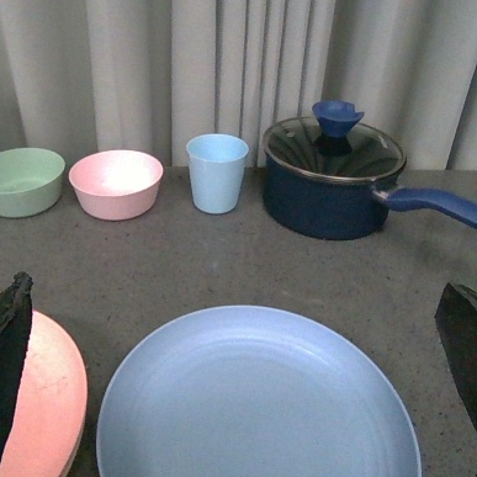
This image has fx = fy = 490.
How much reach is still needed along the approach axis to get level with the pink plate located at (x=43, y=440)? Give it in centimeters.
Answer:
13.4 cm
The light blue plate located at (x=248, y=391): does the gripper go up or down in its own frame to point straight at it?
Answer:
down
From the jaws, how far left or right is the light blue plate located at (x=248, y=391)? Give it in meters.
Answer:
0.038 m to the right
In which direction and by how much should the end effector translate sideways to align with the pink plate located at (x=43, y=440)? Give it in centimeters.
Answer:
11.3 cm to the left
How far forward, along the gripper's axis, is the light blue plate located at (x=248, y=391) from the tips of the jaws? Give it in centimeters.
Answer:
18.1 cm
